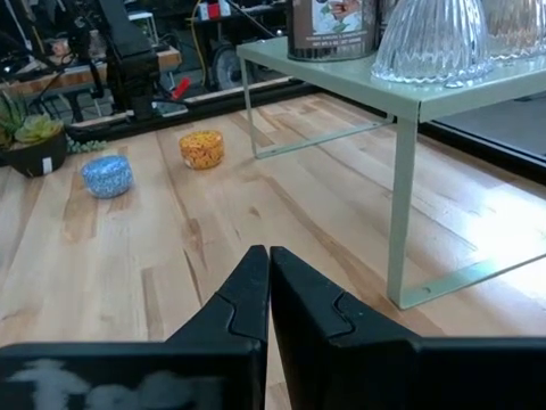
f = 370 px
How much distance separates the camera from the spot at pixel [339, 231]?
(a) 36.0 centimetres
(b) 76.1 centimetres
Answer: a
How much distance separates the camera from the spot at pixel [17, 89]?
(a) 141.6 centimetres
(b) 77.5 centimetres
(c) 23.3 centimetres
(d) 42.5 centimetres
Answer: a
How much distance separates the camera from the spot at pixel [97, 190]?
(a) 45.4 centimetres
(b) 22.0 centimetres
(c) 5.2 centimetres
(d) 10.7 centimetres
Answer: a
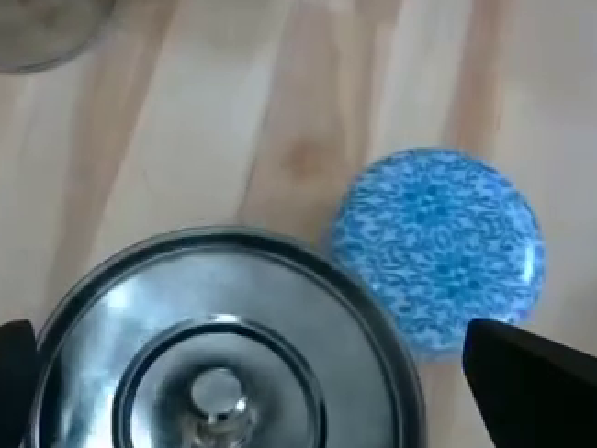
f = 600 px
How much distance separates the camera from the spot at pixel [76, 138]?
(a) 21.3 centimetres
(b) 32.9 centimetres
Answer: a
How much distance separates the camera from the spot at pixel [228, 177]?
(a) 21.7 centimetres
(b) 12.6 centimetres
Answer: a
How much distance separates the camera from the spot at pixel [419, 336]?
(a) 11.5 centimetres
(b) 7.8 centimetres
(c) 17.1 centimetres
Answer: c
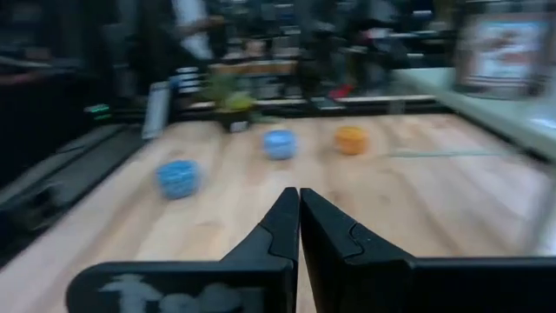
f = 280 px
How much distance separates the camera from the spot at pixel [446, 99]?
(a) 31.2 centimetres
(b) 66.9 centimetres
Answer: a
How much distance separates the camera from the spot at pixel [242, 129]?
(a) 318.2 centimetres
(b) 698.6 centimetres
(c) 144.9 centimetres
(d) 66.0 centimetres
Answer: d
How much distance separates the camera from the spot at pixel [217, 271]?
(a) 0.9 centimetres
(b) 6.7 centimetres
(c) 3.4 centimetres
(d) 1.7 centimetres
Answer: c
